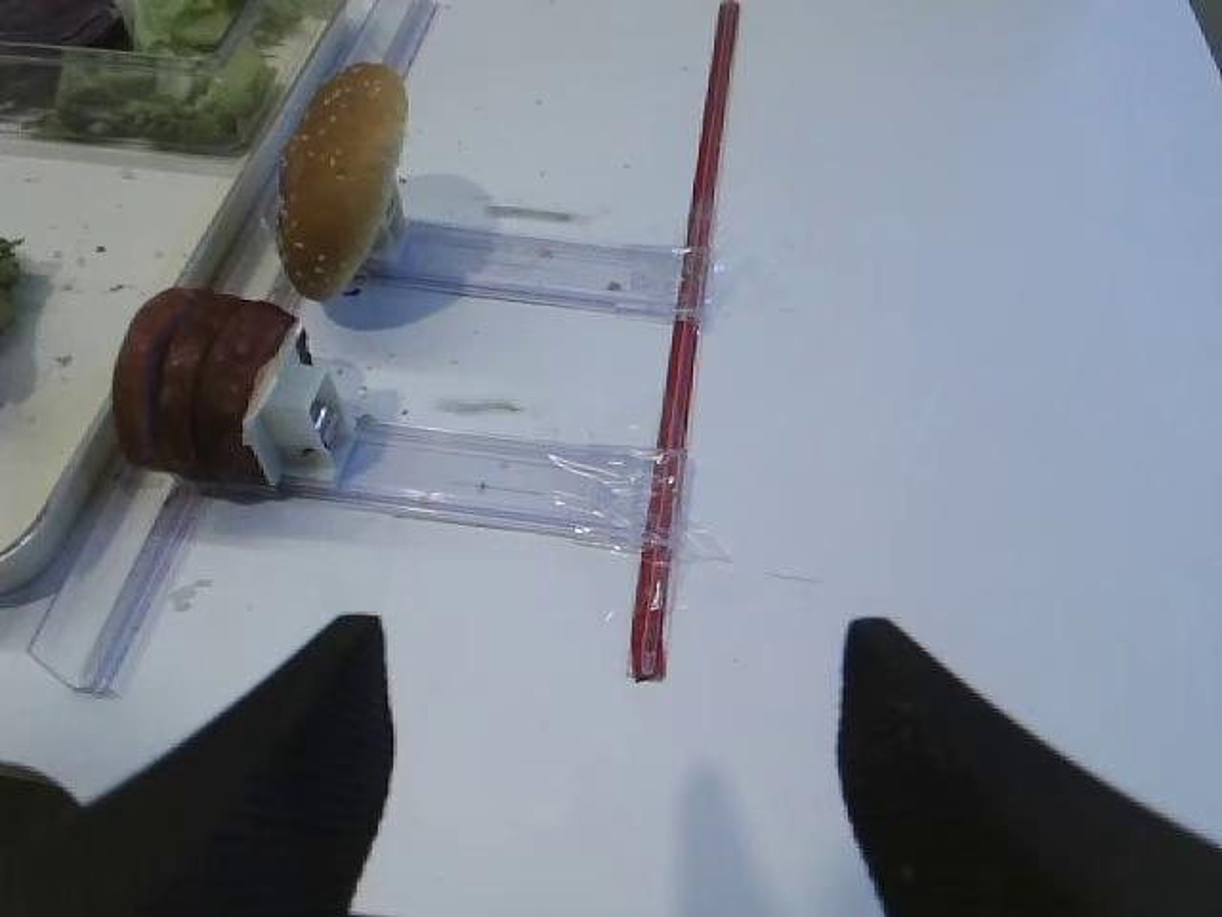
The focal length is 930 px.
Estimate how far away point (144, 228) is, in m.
0.41
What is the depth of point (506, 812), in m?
0.27
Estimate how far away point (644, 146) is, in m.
0.45
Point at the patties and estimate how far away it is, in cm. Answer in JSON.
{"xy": [191, 381], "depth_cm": 29.1}
